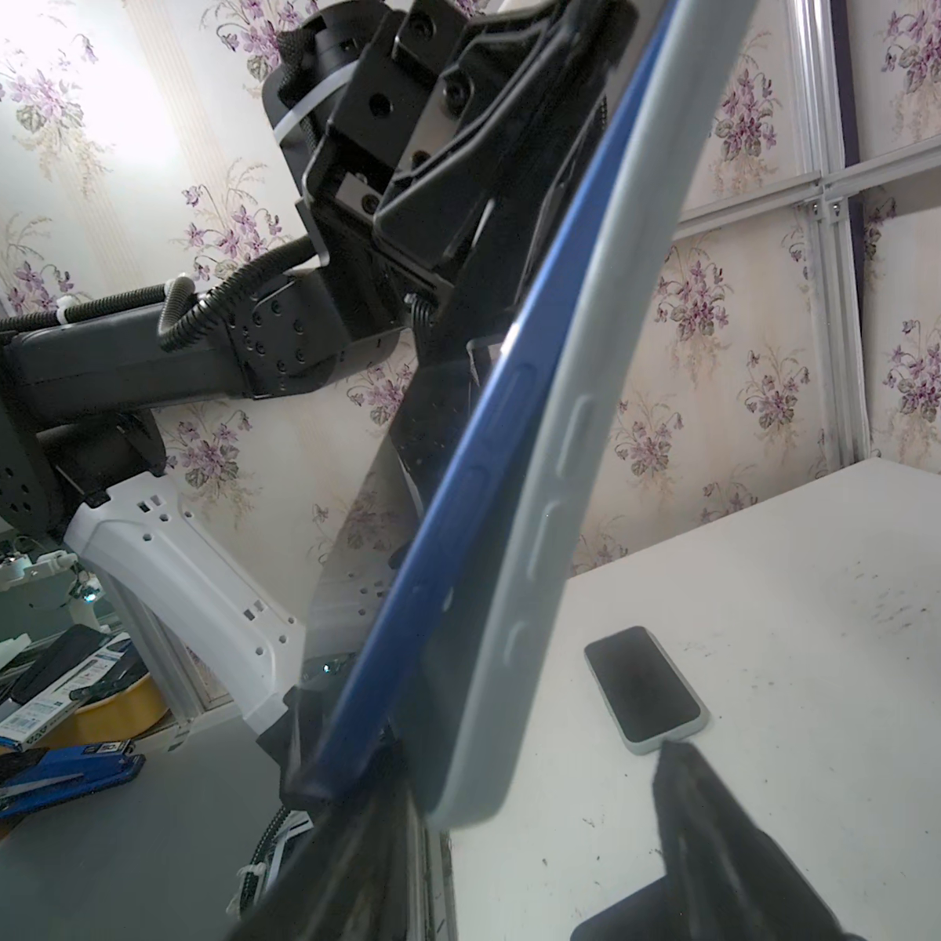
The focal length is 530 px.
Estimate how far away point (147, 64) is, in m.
0.561
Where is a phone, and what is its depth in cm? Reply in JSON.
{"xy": [655, 707], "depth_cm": 47.6}
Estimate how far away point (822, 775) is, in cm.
38.5
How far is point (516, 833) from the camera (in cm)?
41.3
